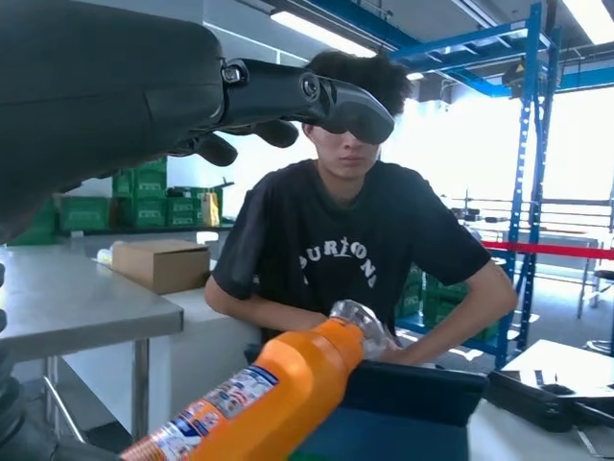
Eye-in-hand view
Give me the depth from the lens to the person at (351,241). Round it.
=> 87 centimetres
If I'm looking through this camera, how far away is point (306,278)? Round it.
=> 88 centimetres
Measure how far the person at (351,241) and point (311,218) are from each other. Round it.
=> 10 centimetres
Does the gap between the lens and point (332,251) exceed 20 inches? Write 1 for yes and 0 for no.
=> 1
